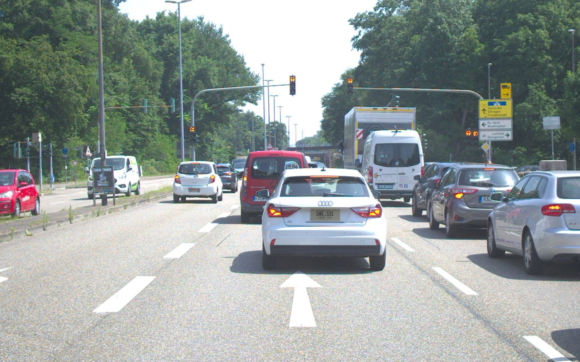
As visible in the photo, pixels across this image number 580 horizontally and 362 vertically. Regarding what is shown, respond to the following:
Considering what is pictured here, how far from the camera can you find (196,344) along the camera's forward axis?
8.84 metres

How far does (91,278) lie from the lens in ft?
44.3

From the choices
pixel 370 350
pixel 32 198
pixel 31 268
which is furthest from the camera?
pixel 32 198

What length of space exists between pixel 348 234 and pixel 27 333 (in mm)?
5665

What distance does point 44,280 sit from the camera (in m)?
13.2

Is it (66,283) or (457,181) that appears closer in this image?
(66,283)

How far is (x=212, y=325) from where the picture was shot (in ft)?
32.4

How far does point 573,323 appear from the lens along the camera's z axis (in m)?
10.0

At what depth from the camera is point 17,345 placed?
8.65 metres

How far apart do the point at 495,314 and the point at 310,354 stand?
9.47ft

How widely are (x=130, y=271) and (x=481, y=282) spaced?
4.70m

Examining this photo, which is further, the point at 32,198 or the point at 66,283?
the point at 32,198

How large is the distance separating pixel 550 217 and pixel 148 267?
18.2 feet

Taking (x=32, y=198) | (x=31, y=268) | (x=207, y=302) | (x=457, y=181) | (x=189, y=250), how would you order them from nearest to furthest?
(x=207, y=302) → (x=31, y=268) → (x=189, y=250) → (x=457, y=181) → (x=32, y=198)

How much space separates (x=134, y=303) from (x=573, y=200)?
5.94 metres

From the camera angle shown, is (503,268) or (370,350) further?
(503,268)

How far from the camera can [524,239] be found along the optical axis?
15.2 metres

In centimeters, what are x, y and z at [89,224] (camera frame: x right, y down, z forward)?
(-460, 100, 2440)

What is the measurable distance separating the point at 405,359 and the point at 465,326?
1.79 m

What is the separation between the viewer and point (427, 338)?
9.05 metres

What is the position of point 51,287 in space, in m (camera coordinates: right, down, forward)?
(-2.80, 1.24, 12.45)

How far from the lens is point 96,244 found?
1868 centimetres

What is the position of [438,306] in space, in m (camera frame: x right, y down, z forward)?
(1.56, 1.31, 11.09)
